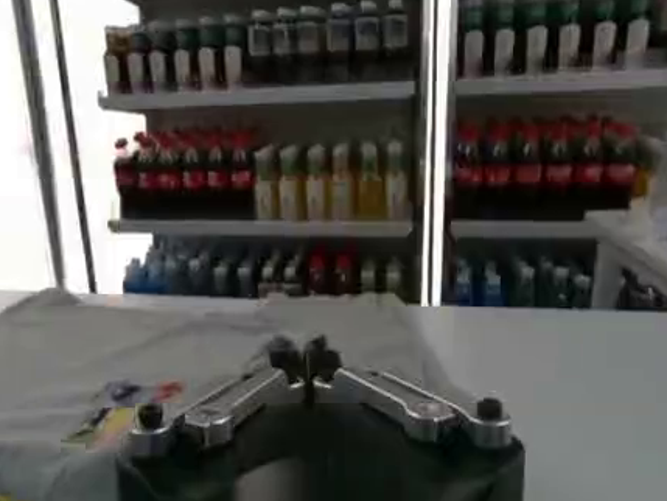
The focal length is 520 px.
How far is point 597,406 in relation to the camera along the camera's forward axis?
453mm

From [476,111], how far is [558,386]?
125.4 centimetres

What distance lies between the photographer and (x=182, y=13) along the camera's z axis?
1670mm

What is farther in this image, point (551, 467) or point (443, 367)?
point (443, 367)

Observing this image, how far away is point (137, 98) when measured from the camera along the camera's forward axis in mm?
1408

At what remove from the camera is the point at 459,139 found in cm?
135.7

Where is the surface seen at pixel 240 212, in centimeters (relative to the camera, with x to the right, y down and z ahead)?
(-27.0, -10.9, 146.4)

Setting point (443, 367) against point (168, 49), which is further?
point (168, 49)

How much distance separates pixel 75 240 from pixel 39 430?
2.033 metres

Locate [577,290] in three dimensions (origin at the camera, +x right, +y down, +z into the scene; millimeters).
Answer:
(621, 101, 1370)

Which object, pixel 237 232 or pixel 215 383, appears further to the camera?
pixel 237 232

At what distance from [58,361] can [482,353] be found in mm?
445

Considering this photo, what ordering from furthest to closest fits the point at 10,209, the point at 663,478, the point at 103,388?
the point at 10,209, the point at 103,388, the point at 663,478

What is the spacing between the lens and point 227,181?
4.691 ft

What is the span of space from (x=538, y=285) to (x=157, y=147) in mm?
1128

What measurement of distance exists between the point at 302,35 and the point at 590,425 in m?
1.191

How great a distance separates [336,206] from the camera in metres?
1.407

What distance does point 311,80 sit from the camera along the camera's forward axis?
1.406m

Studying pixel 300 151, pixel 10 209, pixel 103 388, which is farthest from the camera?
pixel 10 209

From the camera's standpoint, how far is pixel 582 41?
4.208ft

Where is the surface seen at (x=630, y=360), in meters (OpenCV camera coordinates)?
(0.292, 0.108, 0.532)

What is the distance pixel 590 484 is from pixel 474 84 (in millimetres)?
1094

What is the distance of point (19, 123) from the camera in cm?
213.3
